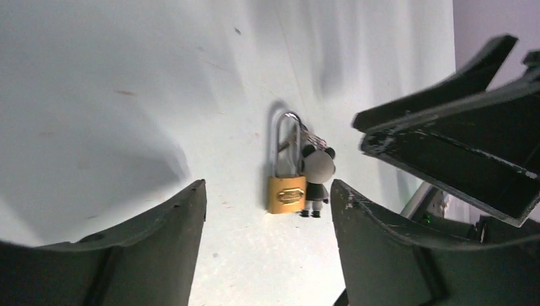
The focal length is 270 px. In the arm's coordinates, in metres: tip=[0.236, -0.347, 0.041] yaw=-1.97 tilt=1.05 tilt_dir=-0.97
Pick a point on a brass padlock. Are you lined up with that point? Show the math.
Brass padlock: pixel (286, 186)
Going straight down, the gripper lands at: (231, 181)
Gap right in the picture ≈ 0.039 m
Gap up in the picture ≈ -0.007 m
Picture right, in the arm's axes = (cos(yaw), sin(yaw)) = (cos(-1.97), sin(-1.97)) = (-0.389, -0.921)
Picture up, in the arm's axes = (-sin(yaw), cos(yaw)) = (0.921, -0.389)
Move = gap right × picture right + gap up × picture up = 0.039 × (-0.389, -0.921) + (-0.007) × (0.921, -0.389) = (-0.022, -0.033) m
New position = tip + move = (0.236, -0.347) + (-0.022, -0.033) = (0.214, -0.380) m
Length of the move = √((-0.022)² + (-0.033)²) = 0.040 m
Lined up (within 0.02 m)? 0.040 ≥ 0.02, so no
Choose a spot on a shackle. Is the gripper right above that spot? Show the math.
Shackle: pixel (289, 114)
Going straight down, the gripper lands at: (231, 181)
Gap right in the picture ≈ 0.051 m
Gap up in the picture ≈ 0.046 m
Picture right, in the arm's axes = (cos(yaw), sin(yaw)) = (cos(-1.97), sin(-1.97)) = (-0.389, -0.921)
Picture up, in the arm's axes = (-sin(yaw), cos(yaw)) = (0.921, -0.389)
Move = gap right × picture right + gap up × picture up = 0.051 × (-0.389, -0.921) + 0.046 × (0.921, -0.389) = (0.023, -0.065) m
New position = tip + move = (0.236, -0.347) + (0.023, -0.065) = (0.259, -0.412) m
Length of the move = √(0.023² + (-0.065)²) = 0.069 m
Lined up (within 0.02 m)? 0.069 ≥ 0.02, so no
